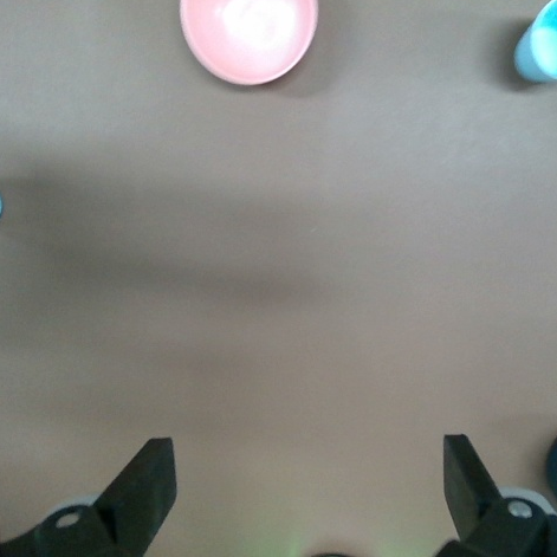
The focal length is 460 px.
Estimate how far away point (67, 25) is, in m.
0.522
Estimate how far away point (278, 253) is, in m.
0.577
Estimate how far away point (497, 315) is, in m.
0.583
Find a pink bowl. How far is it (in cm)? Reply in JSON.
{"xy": [247, 36], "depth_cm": 50.7}
